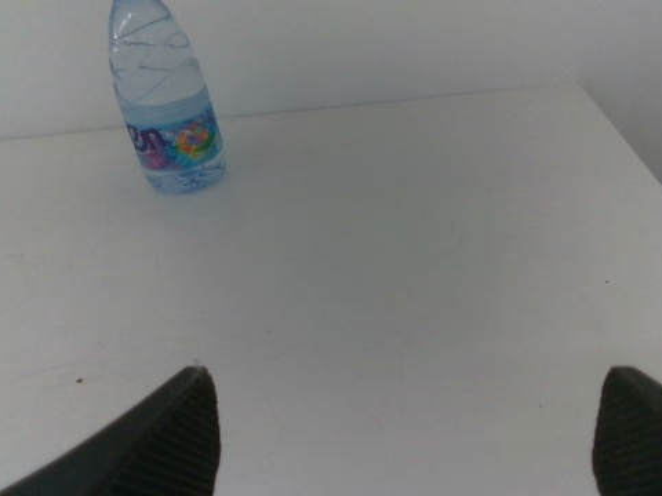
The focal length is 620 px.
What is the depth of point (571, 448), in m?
0.27
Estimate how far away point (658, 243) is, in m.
0.39
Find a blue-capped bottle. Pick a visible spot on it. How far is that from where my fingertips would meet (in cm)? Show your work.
Where the fingertips would meet: pixel (403, 419), depth ≈ 11.9 cm
Blue-capped bottle: pixel (160, 87), depth ≈ 45.0 cm
Ahead = object depth − fingertip depth = 45.0 − 11.9 = 33.1 cm
Right of the fingertips ≈ -15.4 cm
Down from the fingertips ≈ -15.0 cm
Straight-line distance = √(ahead² + right² + down²) = √(33.1² + (-15.4)² + (-15.0)²) = 39.5 cm
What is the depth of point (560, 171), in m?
0.48
